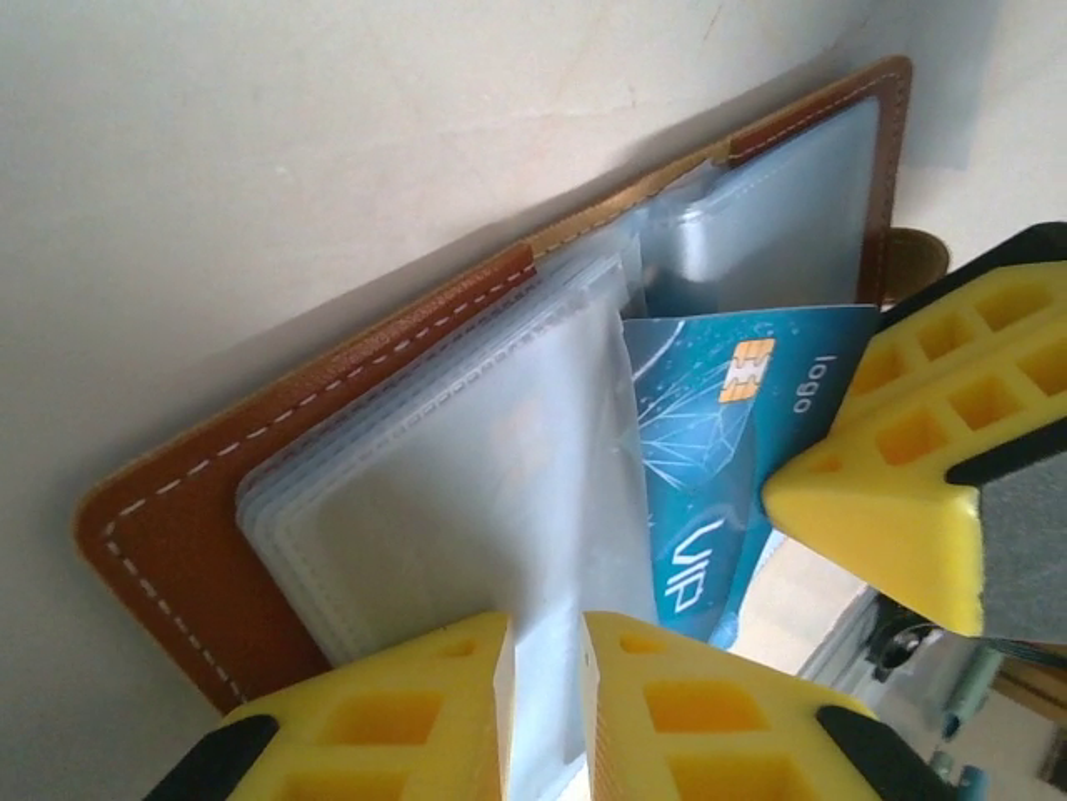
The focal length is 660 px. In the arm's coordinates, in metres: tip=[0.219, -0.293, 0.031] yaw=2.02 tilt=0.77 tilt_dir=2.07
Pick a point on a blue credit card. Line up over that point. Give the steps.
Blue credit card: at (726, 453)
Spot straight below the gripper: (519, 624)
Offset right in the image ≈ 0.044 m
Offset up in the image ≈ 0.014 m
Image right, in the arm's axes = (cos(yaw), sin(yaw)) = (cos(2.02), sin(2.02)) = (-0.434, 0.901)
Image up, in the arm's axes = (-sin(yaw), cos(yaw)) = (-0.901, -0.434)
Move = offset right · image right + offset up · image up = 0.044 · (-0.434, 0.901) + 0.014 · (-0.901, -0.434) = (-0.032, 0.034) m
New position = tip + move = (0.219, -0.293) + (-0.032, 0.034) = (0.187, -0.259) m
Length of the move = √((-0.032)² + 0.034²) = 0.047 m
Lined up before the move (within 0.02 m)? 0.047 ≥ 0.02, so no
